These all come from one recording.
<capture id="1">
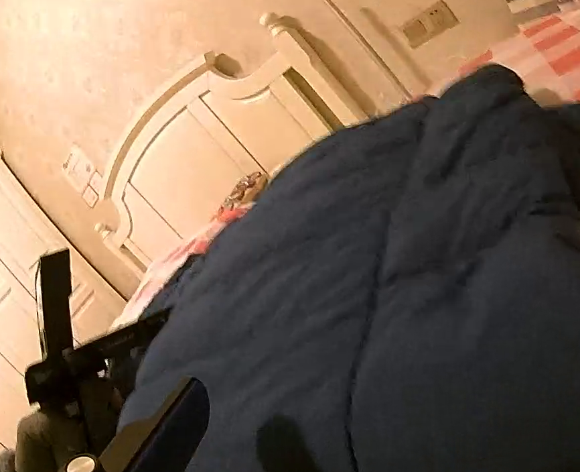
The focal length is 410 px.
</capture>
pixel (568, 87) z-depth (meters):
0.26
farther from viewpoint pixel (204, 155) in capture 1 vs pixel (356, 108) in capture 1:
pixel (204, 155) in capture 1
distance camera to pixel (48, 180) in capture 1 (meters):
2.15
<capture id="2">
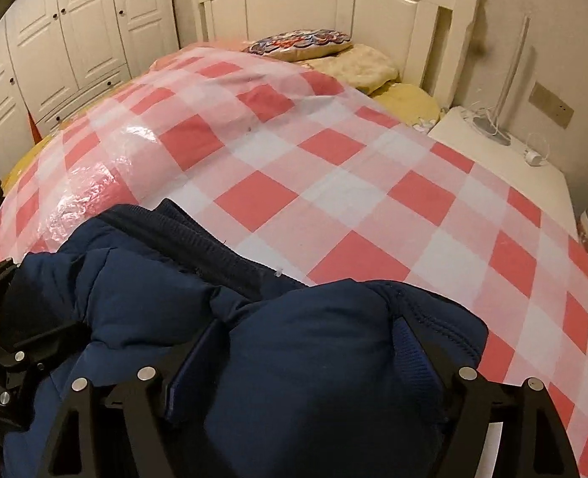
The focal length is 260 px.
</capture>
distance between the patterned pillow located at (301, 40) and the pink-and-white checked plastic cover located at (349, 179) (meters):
0.69
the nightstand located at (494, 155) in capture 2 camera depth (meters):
0.54
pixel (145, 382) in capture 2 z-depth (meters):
0.06
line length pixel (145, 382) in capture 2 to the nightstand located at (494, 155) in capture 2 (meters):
0.82
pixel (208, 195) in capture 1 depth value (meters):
1.75
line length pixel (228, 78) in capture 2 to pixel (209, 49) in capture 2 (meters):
0.18
